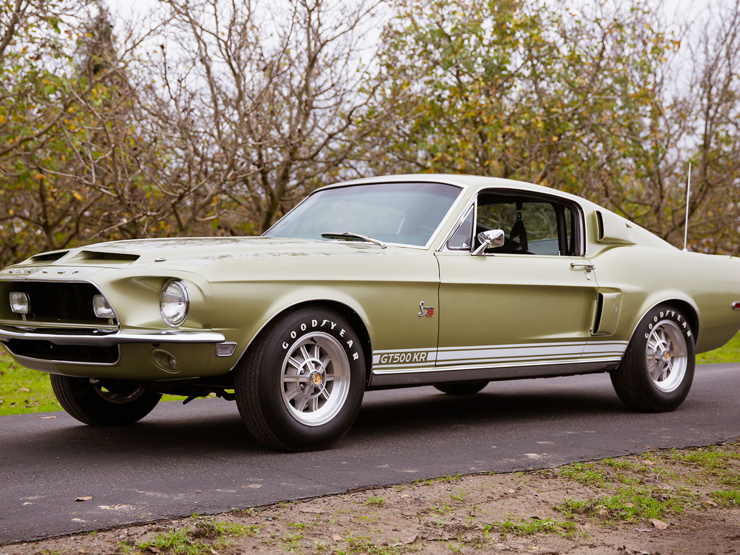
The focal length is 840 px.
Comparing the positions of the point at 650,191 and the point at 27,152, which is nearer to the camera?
the point at 27,152

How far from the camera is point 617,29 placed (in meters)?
17.0

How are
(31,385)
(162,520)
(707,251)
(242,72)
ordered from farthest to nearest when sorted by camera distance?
(707,251)
(242,72)
(31,385)
(162,520)

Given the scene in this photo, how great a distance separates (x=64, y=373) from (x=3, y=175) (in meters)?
13.2

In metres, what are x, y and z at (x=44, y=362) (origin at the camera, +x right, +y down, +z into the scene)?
(-1.80, 0.47, 4.67)

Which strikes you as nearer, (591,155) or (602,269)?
(602,269)

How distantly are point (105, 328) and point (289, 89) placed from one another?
910cm

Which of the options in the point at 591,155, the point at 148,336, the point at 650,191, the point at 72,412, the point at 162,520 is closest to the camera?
the point at 162,520

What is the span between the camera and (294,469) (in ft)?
14.6

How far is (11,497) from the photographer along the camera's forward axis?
380 centimetres

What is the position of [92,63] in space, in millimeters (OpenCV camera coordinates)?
(-4109, -3172, 12470)

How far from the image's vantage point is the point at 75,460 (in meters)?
4.68

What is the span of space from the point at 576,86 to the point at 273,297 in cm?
1327

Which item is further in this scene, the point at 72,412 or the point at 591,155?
the point at 591,155

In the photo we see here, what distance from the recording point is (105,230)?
1077 centimetres

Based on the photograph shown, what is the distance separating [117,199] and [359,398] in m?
8.84

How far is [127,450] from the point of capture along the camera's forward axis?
497 centimetres

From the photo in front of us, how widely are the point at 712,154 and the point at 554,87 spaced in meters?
5.40

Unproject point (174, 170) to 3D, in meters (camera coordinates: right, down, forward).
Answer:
(-2.90, -1.59, 12.51)

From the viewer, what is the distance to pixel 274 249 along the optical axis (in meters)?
4.98

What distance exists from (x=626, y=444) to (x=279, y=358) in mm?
2379

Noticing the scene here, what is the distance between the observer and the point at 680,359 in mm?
7208

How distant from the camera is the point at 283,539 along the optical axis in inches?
128
